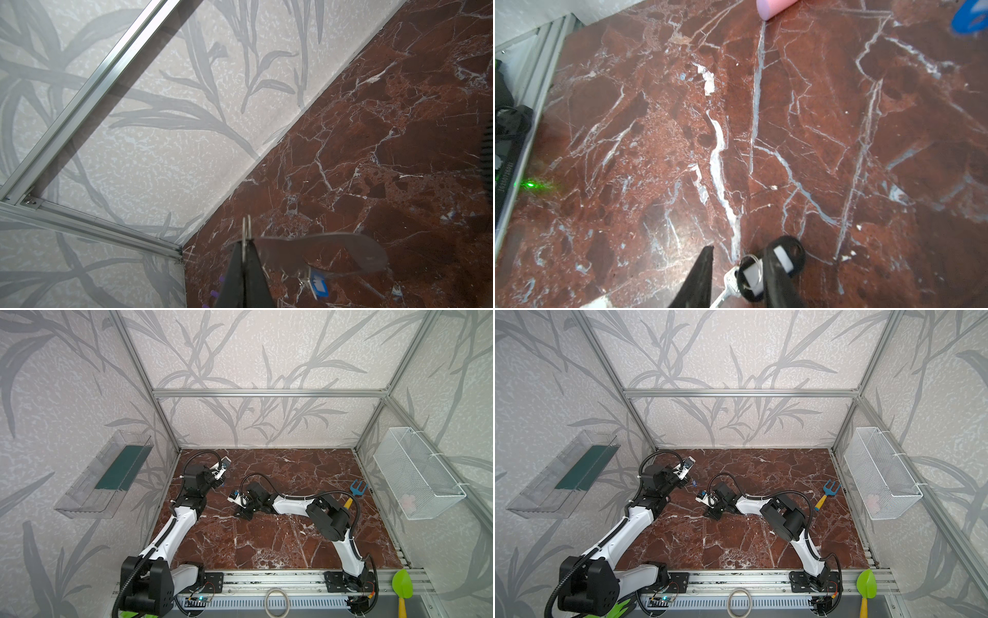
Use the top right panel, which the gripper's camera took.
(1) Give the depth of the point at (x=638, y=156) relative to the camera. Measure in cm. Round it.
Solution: 17 centimeters.
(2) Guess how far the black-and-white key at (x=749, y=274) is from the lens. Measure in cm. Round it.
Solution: 11 centimeters.
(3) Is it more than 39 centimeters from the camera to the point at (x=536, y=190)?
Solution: No.
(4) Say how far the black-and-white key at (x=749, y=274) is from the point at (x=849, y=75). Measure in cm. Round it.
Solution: 17 centimeters.
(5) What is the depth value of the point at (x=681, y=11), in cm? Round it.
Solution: 26 centimeters.
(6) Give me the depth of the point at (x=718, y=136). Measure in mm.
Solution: 162 millimeters.
